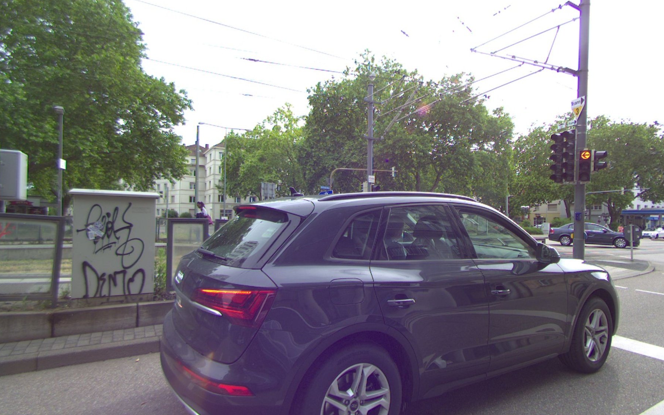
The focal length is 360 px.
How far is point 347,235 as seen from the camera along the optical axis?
8.00 feet

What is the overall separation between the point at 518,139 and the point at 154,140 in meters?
70.8

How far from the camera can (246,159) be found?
5404 cm

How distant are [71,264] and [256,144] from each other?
62.3 m

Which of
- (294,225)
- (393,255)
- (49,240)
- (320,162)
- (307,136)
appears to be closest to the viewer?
(294,225)

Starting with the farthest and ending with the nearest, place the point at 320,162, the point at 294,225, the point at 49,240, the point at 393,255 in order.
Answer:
the point at 320,162 → the point at 49,240 → the point at 393,255 → the point at 294,225

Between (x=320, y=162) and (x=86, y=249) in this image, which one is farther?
(x=320, y=162)

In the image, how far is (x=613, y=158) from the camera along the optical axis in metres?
62.3

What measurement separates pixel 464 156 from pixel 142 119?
30.5 metres

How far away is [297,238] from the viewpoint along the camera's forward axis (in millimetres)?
2131

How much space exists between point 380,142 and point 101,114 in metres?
24.3

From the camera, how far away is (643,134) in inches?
2323

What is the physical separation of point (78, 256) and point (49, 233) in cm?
35

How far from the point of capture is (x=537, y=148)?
71.0 m

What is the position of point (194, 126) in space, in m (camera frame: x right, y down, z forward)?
(-11.79, -6.71, 31.56)

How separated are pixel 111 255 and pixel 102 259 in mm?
94

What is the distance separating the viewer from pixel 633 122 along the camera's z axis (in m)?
57.3

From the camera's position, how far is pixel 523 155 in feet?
243

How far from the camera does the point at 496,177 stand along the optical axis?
139ft

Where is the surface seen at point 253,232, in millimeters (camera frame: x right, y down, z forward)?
(-654, 199, 3039)

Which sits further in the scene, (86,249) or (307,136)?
(307,136)

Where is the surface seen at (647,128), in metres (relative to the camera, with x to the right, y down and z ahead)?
(51.02, -12.23, 58.43)

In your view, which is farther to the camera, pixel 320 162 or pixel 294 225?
pixel 320 162
